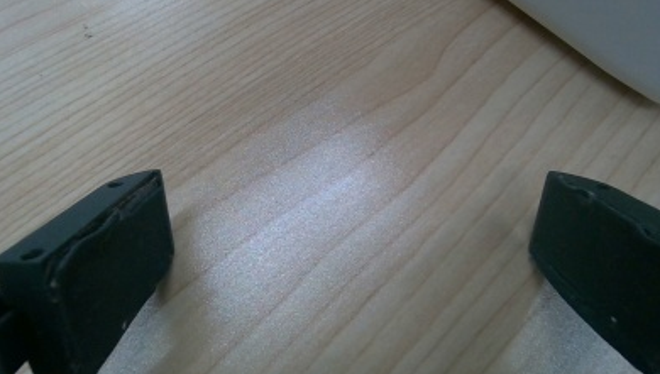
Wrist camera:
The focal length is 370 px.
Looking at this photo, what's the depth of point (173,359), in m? 0.086 m
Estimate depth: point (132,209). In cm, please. 7.1 cm
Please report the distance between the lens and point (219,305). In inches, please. 3.6 in
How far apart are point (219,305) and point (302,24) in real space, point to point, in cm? 9.5 cm
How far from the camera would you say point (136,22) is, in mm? 126 mm
